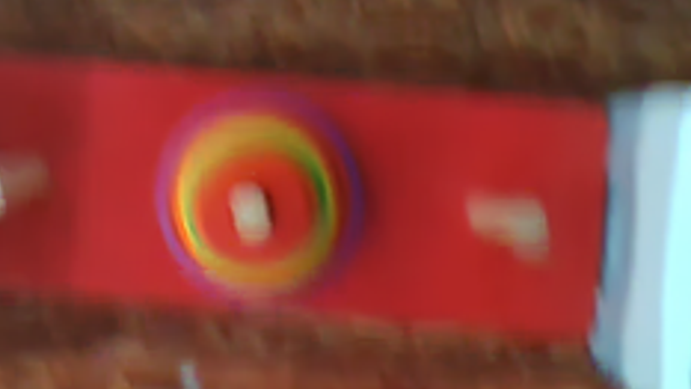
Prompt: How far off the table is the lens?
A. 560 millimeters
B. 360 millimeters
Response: B

